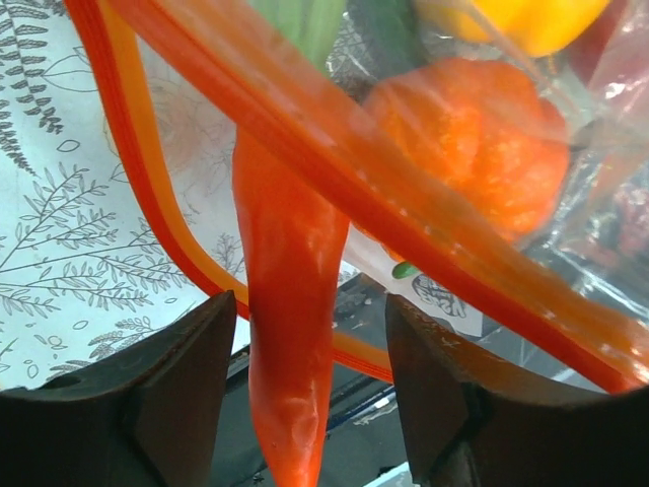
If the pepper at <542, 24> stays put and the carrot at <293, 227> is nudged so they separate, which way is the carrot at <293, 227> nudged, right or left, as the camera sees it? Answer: left
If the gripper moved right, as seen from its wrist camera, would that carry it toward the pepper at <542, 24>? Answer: yes
